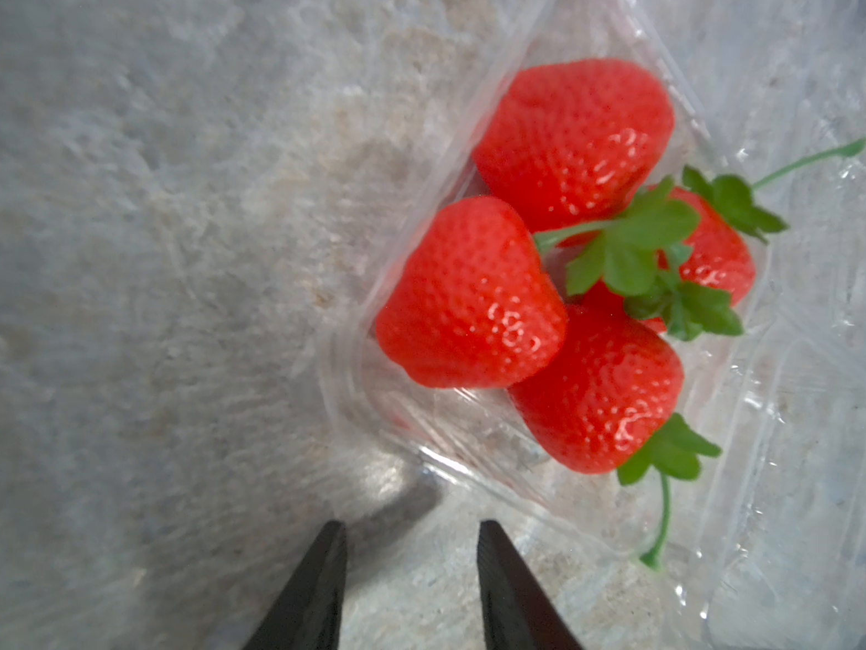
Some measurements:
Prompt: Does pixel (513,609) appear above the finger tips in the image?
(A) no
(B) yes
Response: (A) no

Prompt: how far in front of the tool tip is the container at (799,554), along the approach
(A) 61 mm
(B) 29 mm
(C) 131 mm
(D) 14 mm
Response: (A) 61 mm

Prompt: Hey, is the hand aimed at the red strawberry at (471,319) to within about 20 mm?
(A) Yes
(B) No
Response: (B) No

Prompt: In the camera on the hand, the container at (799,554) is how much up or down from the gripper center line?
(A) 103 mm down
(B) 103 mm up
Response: (A) 103 mm down

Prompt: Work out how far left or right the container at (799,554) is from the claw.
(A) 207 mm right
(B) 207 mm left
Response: (A) 207 mm right

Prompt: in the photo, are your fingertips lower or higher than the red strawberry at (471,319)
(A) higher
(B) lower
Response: (B) lower

